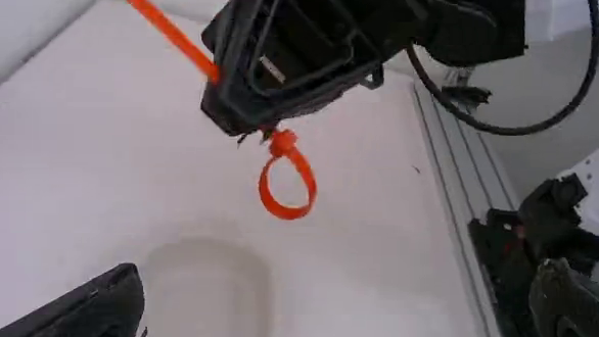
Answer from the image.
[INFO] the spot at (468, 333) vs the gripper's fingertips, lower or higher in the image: Lower
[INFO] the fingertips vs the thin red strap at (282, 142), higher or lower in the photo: Lower
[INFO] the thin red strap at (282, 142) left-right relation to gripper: Left
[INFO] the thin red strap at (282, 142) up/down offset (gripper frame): Up by 0.6 centimetres
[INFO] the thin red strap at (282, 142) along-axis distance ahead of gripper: 6.3 centimetres
